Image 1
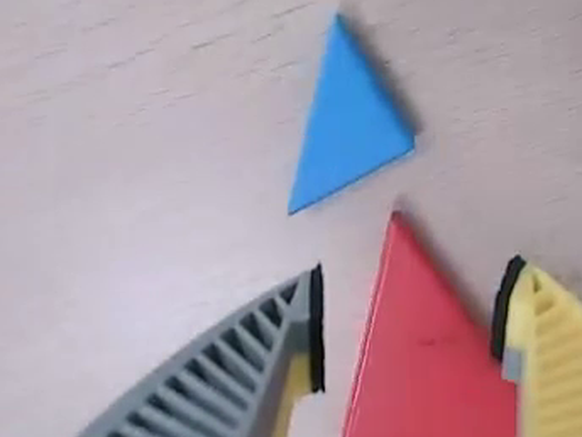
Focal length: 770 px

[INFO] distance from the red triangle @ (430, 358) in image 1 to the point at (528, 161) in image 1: 5.5 centimeters
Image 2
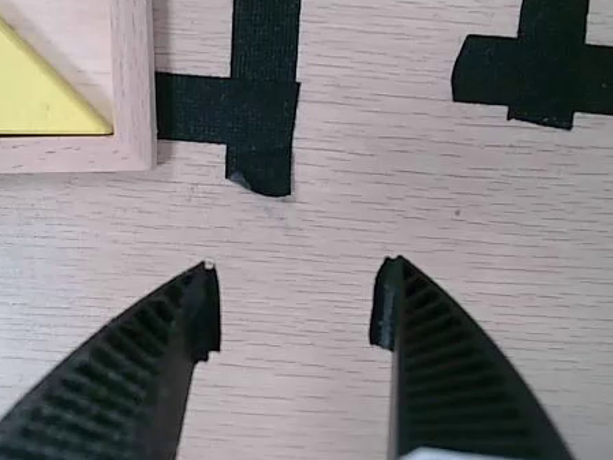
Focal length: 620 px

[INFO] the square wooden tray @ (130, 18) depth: 15.9 centimeters
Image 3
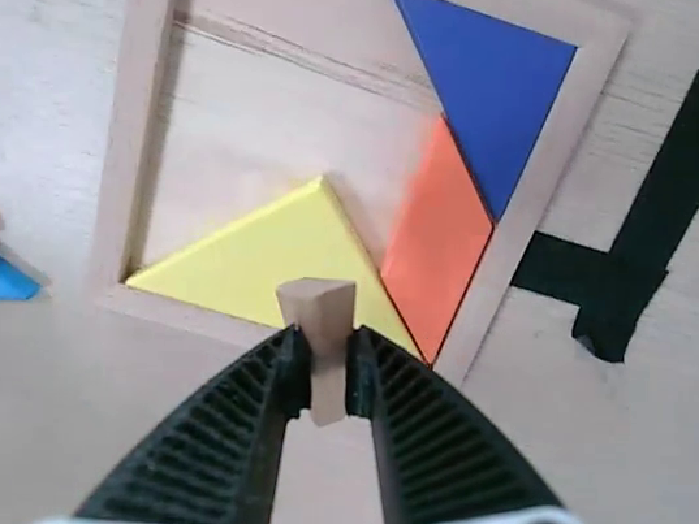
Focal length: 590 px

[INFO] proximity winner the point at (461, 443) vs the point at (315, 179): The point at (461, 443)
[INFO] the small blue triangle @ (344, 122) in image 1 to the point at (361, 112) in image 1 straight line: 0.5 centimeters
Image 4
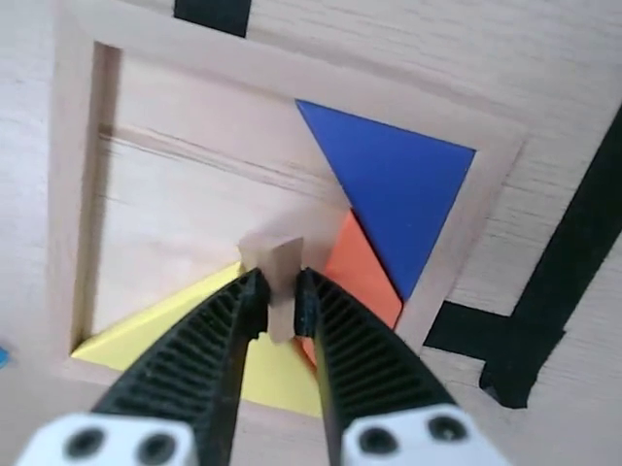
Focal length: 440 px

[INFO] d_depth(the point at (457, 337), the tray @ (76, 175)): 2.4 centimeters
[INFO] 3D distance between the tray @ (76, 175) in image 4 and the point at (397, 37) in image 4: 9.5 centimeters
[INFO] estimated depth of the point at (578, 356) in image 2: 19.6 centimeters
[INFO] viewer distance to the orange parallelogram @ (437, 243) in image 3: 17.0 centimeters
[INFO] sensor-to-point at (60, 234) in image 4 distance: 13.7 centimeters
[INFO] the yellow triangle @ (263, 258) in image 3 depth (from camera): 17.4 centimeters
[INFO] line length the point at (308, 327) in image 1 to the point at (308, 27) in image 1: 7.9 centimeters
